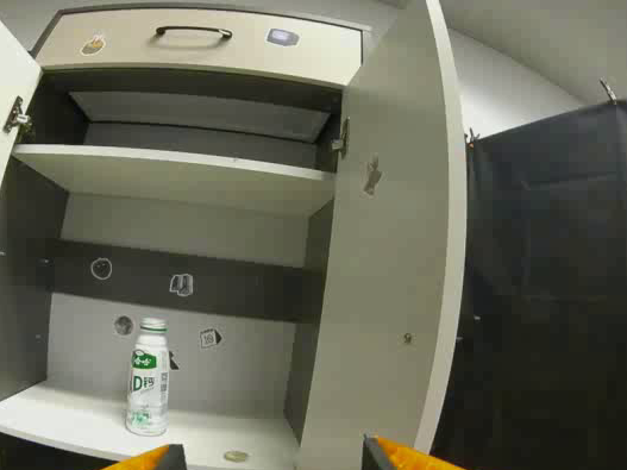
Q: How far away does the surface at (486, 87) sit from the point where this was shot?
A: 103.2in
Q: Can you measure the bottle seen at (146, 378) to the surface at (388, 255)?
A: 15.5in
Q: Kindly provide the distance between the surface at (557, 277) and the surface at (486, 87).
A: 92.5in
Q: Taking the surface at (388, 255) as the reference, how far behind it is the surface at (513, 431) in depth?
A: 21.4in
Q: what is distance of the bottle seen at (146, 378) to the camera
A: 18.3in
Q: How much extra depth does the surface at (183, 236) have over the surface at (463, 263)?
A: 18.5in
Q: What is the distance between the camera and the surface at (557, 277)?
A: 36.4in
